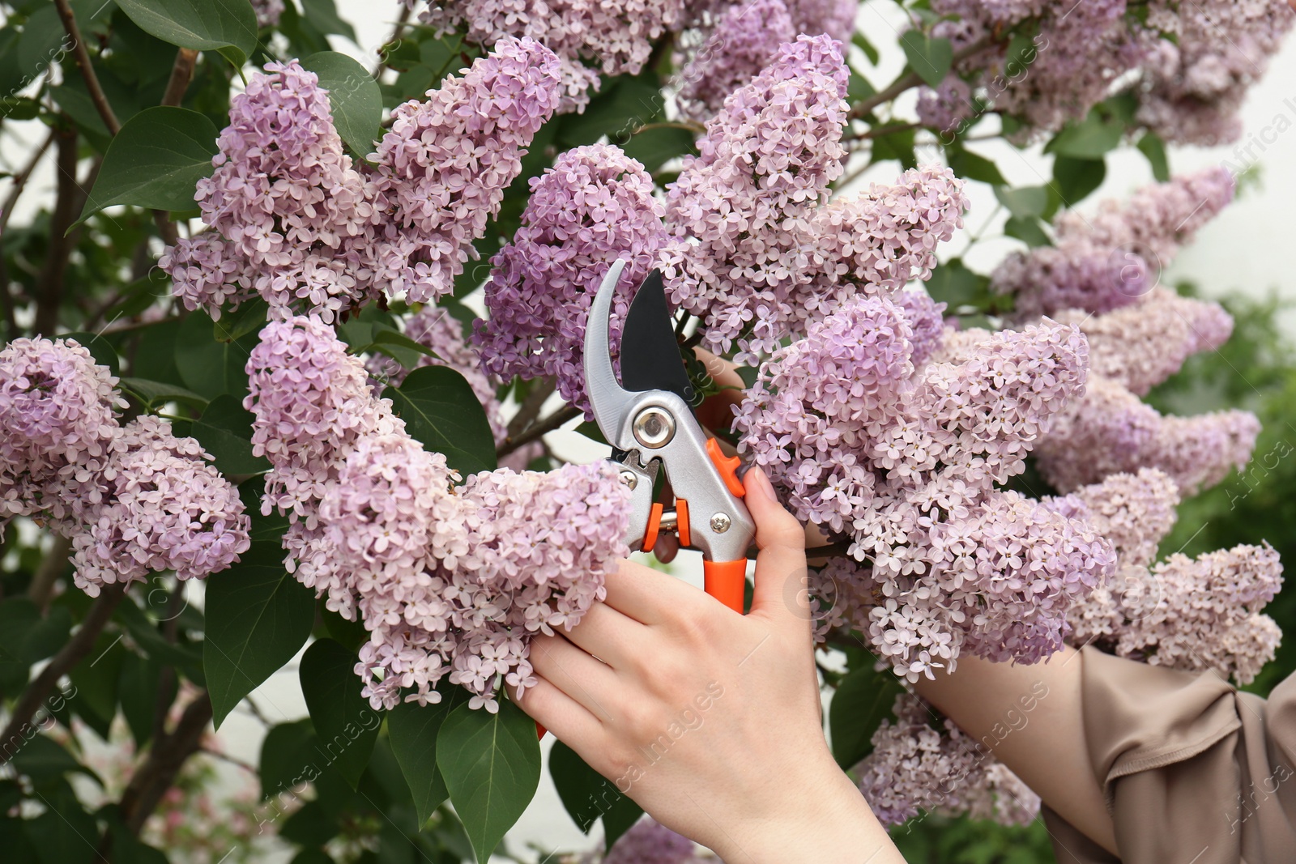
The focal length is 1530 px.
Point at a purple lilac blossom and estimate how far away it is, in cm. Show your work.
Pixel: (350, 206)
Endpoints: (168, 272), (556, 101)
Size in pixels = √((556 − 168)² + (272 − 101)²) = 424 px
Actual size ≈ 13.9 cm
Distance from the camera = focal length × actual size ÷ size in pixels = 1530 × 13.9 ÷ 424 = 50.2 cm
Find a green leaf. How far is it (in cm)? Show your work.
Pixel: (252, 626)
Endpoints: (215, 725), (280, 551)
Size in pixels = √((280 − 215)² + (725 − 551)²) = 186 px
Actual size ≈ 6.4 cm
Distance from the camera = focal length × actual size ÷ size in pixels = 1530 × 6.4 ÷ 186 = 52.6 cm
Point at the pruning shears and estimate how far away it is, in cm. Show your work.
Pixel: (665, 438)
Endpoints: (603, 280), (740, 611)
Size in pixels = √((740 − 603)² + (611 − 280)²) = 358 px
Actual size ≈ 11.8 cm
Distance from the camera = focal length × actual size ÷ size in pixels = 1530 × 11.8 ÷ 358 = 50.4 cm
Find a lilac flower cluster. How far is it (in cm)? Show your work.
Pixel: (420, 527)
Endpoints: (249, 384), (548, 632)
Size in pixels = √((548 − 249)² + (632 − 384)²) = 388 px
Actual size ≈ 11.7 cm
Distance from the camera = focal length × actual size ÷ size in pixels = 1530 × 11.7 ÷ 388 = 46.1 cm
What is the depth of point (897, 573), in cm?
50.8
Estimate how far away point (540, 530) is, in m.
0.45
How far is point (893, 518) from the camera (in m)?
0.50
